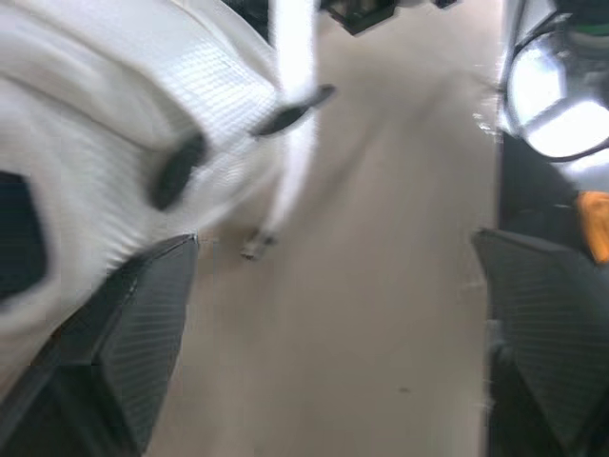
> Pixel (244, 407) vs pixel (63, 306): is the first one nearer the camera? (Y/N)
N
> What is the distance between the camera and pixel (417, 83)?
27.1 cm
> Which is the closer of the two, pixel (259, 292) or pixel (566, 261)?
pixel (566, 261)
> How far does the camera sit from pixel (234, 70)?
9.5 cm
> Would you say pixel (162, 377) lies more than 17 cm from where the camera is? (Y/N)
N
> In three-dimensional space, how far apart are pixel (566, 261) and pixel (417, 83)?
23.0 cm
